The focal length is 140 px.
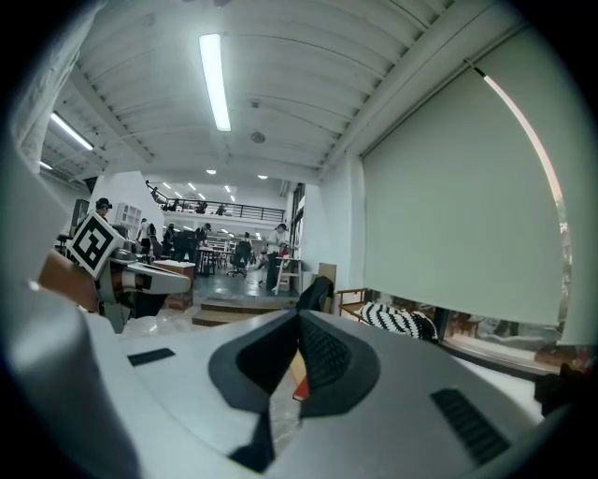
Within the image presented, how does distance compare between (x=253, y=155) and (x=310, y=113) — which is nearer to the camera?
(x=310, y=113)

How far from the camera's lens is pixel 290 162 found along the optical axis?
8.477 feet

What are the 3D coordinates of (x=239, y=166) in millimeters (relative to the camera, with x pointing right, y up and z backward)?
(-1214, 1430, -2388)

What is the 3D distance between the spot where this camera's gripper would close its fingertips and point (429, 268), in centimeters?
124.5

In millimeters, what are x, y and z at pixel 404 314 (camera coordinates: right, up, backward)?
(585, -424, -653)

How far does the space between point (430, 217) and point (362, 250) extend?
85.9cm

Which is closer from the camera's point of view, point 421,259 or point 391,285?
point 421,259

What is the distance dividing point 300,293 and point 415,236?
7.637 ft

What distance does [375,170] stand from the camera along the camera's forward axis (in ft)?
5.025

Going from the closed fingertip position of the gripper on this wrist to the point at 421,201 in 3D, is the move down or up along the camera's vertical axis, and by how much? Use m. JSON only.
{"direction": "up", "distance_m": 0.387}

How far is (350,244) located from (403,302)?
89.3 cm

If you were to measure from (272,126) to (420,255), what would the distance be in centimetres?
241.0

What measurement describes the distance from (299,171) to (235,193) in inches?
102.93

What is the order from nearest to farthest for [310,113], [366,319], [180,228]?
[366,319], [310,113], [180,228]

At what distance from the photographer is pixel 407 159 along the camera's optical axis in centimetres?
106.1

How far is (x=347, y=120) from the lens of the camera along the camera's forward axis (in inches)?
60.04

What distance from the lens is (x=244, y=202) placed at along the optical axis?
14.044ft

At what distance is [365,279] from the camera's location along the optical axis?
5.192 ft

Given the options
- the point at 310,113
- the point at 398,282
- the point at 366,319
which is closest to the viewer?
the point at 366,319

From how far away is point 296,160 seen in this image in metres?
2.518

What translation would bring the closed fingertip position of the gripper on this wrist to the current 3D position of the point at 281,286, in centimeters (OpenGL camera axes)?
(-46.9, -97.5, -296.6)

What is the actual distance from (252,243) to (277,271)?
1.749 metres

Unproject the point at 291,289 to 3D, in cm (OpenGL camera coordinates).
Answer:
(-26.7, -110.1, -310.2)

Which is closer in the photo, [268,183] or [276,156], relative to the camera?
[276,156]

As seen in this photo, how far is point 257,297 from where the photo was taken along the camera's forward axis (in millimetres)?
2419

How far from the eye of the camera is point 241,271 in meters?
4.170

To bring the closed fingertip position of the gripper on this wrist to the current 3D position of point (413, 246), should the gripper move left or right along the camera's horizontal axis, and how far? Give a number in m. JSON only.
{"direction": "right", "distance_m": 0.954}
